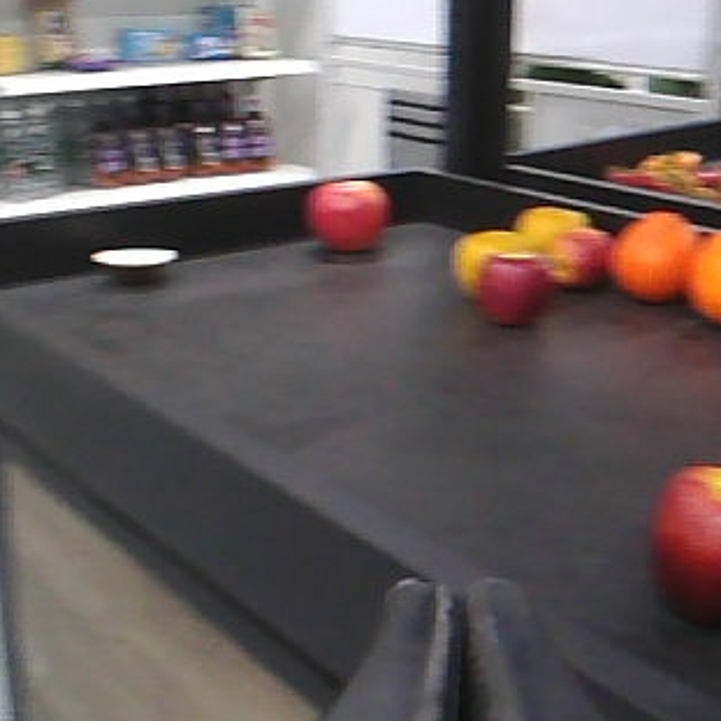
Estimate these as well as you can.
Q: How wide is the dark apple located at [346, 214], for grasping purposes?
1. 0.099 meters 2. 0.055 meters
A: 1
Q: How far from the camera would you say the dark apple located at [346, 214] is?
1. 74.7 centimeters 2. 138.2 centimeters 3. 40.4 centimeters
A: 2
